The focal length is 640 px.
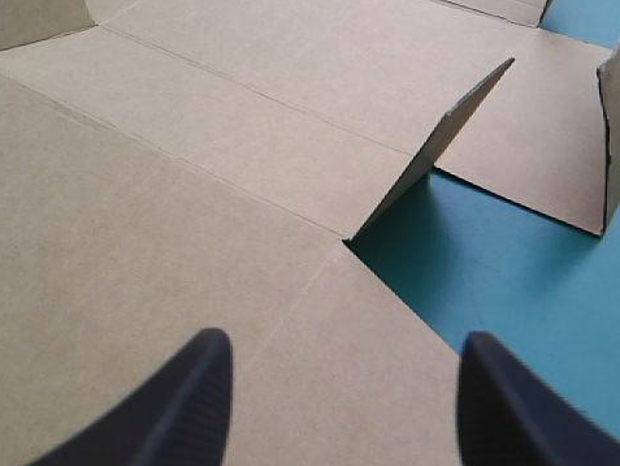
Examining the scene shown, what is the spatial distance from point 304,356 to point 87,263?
0.121 meters

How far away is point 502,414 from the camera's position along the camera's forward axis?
95 mm

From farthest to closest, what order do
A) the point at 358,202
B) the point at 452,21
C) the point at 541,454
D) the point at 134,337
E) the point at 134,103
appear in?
the point at 452,21
the point at 134,103
the point at 358,202
the point at 134,337
the point at 541,454

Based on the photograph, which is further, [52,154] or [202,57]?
[202,57]

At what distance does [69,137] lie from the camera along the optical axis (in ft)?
1.285

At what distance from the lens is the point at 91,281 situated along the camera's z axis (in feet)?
1.052

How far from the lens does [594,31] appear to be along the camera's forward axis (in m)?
0.475

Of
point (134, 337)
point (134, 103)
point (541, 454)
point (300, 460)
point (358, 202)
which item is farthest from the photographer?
point (134, 103)

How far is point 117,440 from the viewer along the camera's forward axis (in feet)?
0.272

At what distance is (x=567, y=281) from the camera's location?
1.052ft

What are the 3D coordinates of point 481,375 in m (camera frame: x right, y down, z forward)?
(0.028, 0.023, 0.105)

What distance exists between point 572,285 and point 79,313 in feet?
0.784

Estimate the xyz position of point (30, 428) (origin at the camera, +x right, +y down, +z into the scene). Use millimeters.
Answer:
(-113, 79, 272)

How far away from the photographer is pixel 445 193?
36.1cm

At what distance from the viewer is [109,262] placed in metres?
0.329

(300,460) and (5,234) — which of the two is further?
(5,234)

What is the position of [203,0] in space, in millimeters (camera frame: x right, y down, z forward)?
(-83, -181, 498)

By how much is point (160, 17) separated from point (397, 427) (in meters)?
0.354

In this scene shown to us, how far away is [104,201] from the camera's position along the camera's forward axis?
14.03 inches

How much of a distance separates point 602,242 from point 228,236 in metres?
0.198

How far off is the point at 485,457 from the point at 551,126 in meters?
0.337

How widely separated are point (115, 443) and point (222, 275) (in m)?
0.243

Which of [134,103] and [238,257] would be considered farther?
[134,103]
